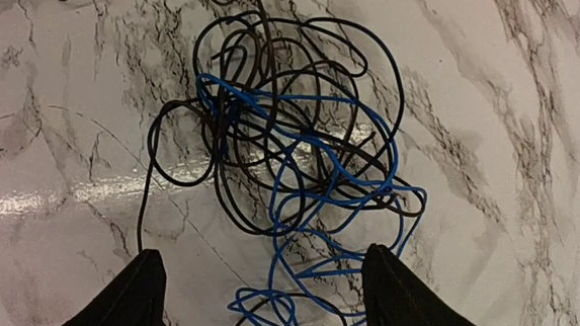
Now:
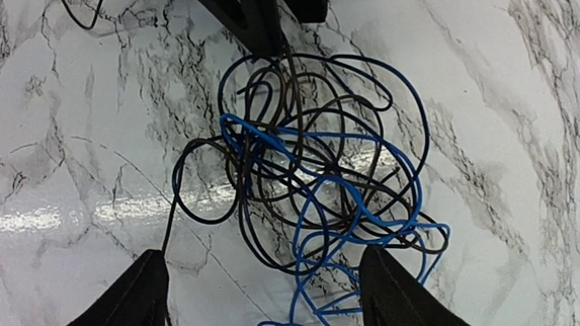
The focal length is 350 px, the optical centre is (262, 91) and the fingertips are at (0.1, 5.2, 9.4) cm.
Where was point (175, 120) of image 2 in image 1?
[151, 86]
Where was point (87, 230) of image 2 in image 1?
[65, 200]
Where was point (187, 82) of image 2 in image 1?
[163, 48]
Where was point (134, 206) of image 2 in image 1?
[110, 173]
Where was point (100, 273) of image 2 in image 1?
[79, 244]
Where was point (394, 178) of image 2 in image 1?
[370, 144]
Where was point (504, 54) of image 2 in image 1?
[480, 26]
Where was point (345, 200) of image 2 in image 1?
[321, 165]
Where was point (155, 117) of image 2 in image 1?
[131, 84]
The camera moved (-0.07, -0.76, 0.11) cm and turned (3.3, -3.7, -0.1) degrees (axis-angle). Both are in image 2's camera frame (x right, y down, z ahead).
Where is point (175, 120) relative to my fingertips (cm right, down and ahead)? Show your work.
Same point in image 1: (151, 86)
Lens distortion: small
With the camera's turn undone = (151, 86) rotated by (-3.3, 3.7, 0.1) degrees = (175, 106)
Disparity in y = 106 - 120 = -14 px
Pixels from centre = 106 - 91 = 15 px
Depth = (focal length * move down - pixels from centre * move ahead) / disparity = (350 * (-0.76) - 15 * 0.11) / (-14) = (-266 - 1.65) / (-14) = -267.65 / (-14) = 19.1 cm
Right of the camera = (x - centre x) * depth / focal length = (175 - 262) * 19.1 / 350 = -4.7 cm
Down from the camera = (y - centre y) * depth / focal length = (120 - 91) * 19.1 / 350 = 1.6 cm
Offset = (right, down, depth) - fingertips = (-4.7, 1.6, 19.1) - (0.1, 5.2, 9.4) = (-4.8, -3.6, 9.7) cm
Between the fingers? no
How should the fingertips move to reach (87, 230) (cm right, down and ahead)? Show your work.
Same point in image 1: (65, 200)
Lens distortion: too large to triangulate
Estimated depth ≈ 16.8 cm
Right of the camera ≈ -9.7 cm
Down from the camera ≈ 7.7 cm
Offset = (right, down, depth) - fingertips = (-9.7, 7.7, 16.8) - (0.1, 5.2, 9.4) = (-9.8, 2.5, 7.4) cm
Between the fingers? no
